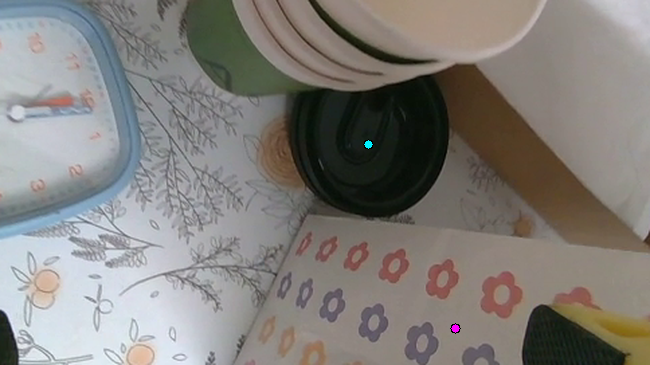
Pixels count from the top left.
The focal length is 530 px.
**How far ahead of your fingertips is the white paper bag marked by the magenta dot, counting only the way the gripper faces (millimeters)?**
Looking down the gripper's axis, the fingertips are behind the white paper bag marked by the magenta dot by 57 mm.

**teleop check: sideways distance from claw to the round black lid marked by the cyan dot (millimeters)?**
The TCP must translate sideways to align with the round black lid marked by the cyan dot, by 59 mm to the right.

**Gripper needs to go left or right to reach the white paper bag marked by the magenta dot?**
The white paper bag marked by the magenta dot is positioned to the gripper's right.

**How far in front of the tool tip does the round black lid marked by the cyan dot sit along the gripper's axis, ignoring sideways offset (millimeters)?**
Only counting the approach direction, the round black lid marked by the cyan dot is forward of the fingertip plane by 192 mm.

